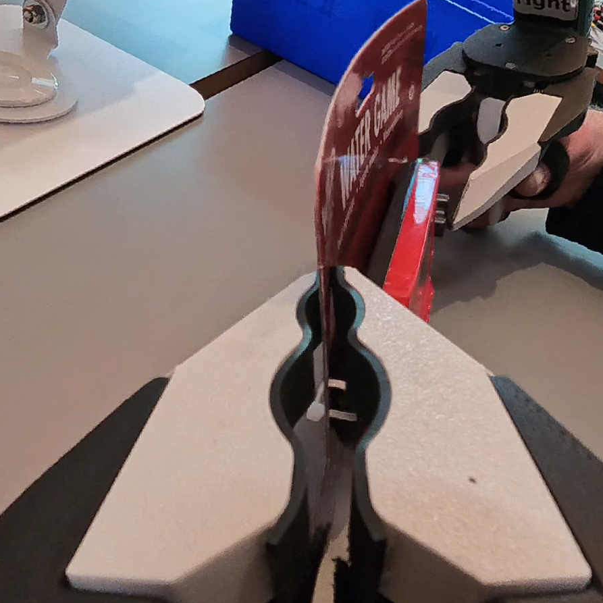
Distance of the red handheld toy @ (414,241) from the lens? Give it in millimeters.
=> 195 millimeters
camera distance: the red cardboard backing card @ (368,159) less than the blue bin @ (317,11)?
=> yes
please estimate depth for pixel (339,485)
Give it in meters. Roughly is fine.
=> 0.22 meters
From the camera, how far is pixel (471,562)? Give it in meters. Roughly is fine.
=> 0.06 meters
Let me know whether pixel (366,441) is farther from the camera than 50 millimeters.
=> yes
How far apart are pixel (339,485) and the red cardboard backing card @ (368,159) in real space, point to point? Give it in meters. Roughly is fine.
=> 0.13 meters
